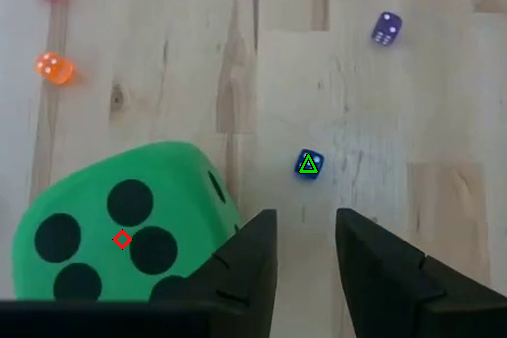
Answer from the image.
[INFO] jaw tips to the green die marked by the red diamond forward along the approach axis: 0.7 inches
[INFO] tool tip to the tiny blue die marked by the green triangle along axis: 3.8 inches
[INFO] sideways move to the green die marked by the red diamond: Left: 2.5 inches
